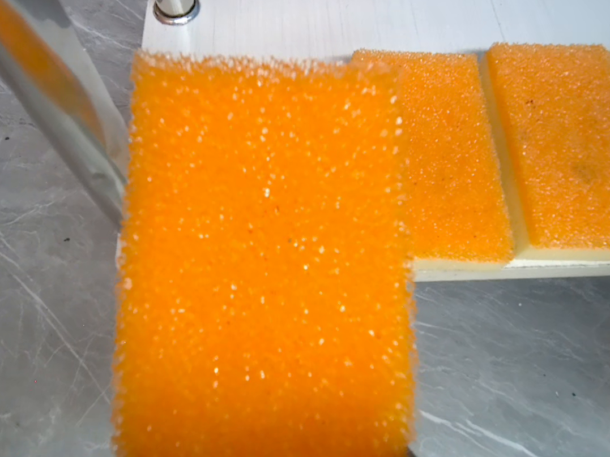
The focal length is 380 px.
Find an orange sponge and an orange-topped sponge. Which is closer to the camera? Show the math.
Orange sponge: at (458, 218), depth ≈ 17.7 cm
Orange-topped sponge: at (265, 343), depth ≈ 8.1 cm
Comparison: 8.1 < 17.7
Answer: orange-topped sponge
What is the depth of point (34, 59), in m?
0.085
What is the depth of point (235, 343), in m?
0.080
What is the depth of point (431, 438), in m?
0.221
